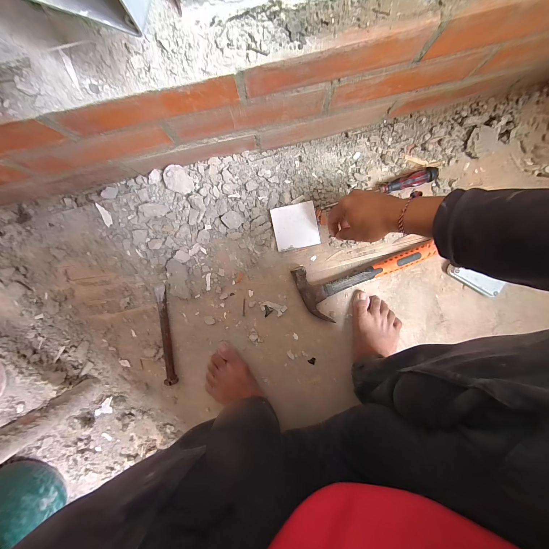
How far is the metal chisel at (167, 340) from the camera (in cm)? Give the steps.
Edges: (160, 283), (171, 385)
Physical span ≈ 20.7 cm
Apparent span = √((171 − 160)² + (385 − 283)²) = 103 px
Focal length ≈ 240 px
Distance from the camera = focal length × physical span ÷ apparent span = 240 × 20.7 ÷ 103 = 48.2 cm
